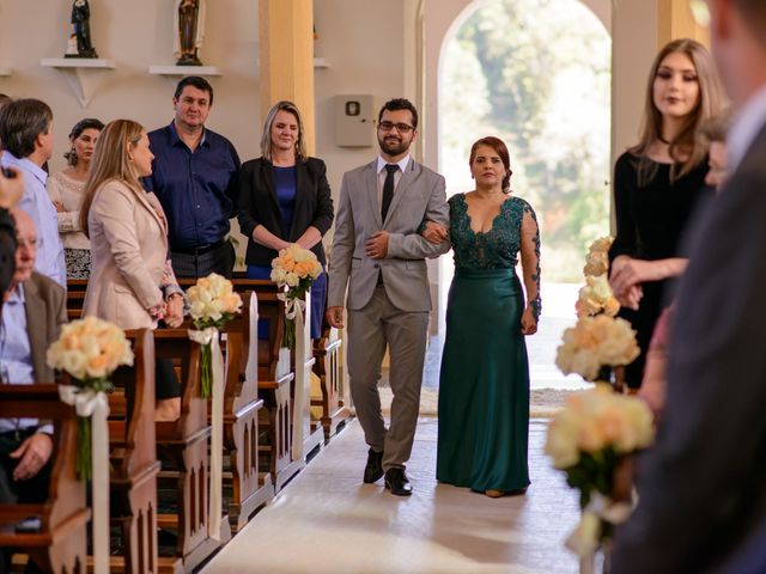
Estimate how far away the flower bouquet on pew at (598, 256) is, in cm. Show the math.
Edge pixels: (602, 237), (596, 276)
True span ≈ 21.5 cm
Span in the image = sqrt((602 - 596)^2 + (276 - 237)^2) = 39 px
Focal length ≈ 1270 px
Depth = focal length * true span / span in the image = 1270 * 21.5 / 39 = 700.1 cm
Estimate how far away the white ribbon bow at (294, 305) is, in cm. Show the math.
Edge pixels: (279, 300), (305, 300)
True span ≈ 14.7 cm
Span in the image = 305 - 279 = 26 px
Depth = focal length * true span / span in the image = 1270 * 14.7 / 26 = 718.0 cm
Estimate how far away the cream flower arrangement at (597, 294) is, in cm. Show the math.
Edge pixels: (574, 305), (619, 305)
True span ≈ 18.7 cm
Span in the image = 619 - 574 = 45 px
Depth = focal length * true span / span in the image = 1270 * 18.7 / 45 = 527.8 cm
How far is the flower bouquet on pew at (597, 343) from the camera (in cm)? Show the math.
Edge pixels: (557, 348), (639, 348)
True span ≈ 23.4 cm
Span in the image = 639 - 557 = 82 px
Depth = focal length * true span / span in the image = 1270 * 23.4 / 82 = 362.4 cm
